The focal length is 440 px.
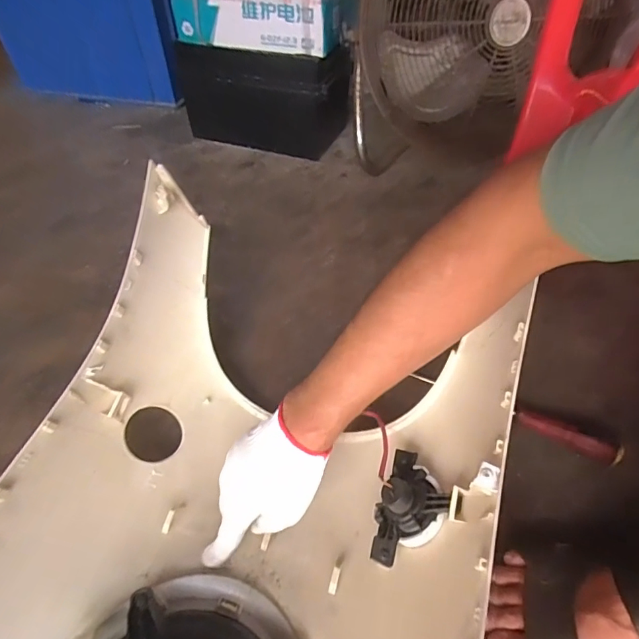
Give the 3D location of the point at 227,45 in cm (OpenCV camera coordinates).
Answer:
(-18.8, -56.1, 89.8)

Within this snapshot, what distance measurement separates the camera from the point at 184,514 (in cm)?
44.6

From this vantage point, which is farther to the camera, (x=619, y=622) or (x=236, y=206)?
(x=236, y=206)

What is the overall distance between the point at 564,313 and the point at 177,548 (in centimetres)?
60.6

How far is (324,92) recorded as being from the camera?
2.935ft

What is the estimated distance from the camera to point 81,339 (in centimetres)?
63.8

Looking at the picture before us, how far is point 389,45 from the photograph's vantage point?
2.710ft

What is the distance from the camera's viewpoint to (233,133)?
1080 mm

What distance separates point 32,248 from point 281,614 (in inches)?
29.21

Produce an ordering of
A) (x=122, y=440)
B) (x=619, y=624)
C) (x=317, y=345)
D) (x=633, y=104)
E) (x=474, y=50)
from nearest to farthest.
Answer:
(x=633, y=104), (x=619, y=624), (x=122, y=440), (x=317, y=345), (x=474, y=50)

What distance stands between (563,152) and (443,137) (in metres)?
0.742

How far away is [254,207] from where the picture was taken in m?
0.883

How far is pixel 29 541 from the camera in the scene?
0.361 meters

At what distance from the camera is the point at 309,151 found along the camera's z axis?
1.096 metres

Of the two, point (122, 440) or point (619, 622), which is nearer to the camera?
point (619, 622)

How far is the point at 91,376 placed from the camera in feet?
1.438

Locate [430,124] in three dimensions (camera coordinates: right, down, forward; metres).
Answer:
(0.219, -0.386, 0.867)

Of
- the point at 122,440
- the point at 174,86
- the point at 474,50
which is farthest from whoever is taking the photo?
the point at 174,86

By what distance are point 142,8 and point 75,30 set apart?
23.7cm

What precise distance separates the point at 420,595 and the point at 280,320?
0.401m

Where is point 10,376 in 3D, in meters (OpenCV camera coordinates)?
(-0.414, 0.076, 0.588)

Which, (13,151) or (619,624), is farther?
(13,151)

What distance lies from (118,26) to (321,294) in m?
0.928
